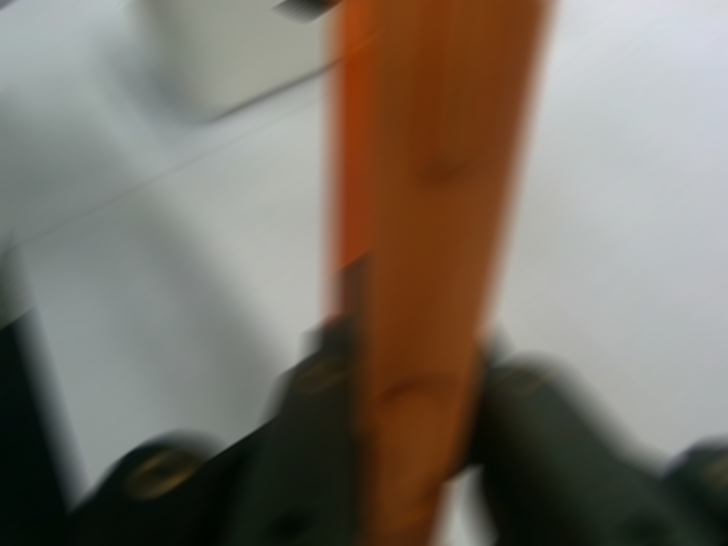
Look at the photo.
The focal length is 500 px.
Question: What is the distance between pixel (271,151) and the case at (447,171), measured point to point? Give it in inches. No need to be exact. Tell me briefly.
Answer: 10 in or so.

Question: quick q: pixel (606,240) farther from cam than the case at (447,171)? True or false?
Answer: True.

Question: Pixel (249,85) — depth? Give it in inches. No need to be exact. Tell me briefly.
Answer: It's about 11 in away.

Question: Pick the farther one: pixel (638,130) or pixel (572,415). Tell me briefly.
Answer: The farther one is pixel (638,130).

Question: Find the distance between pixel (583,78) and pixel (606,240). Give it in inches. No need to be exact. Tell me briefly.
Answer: My estimate is 5 in.

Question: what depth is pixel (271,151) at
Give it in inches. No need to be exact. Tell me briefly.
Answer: I'd say 11 in.

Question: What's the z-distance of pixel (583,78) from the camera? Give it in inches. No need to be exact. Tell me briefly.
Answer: Depth: 12 in.

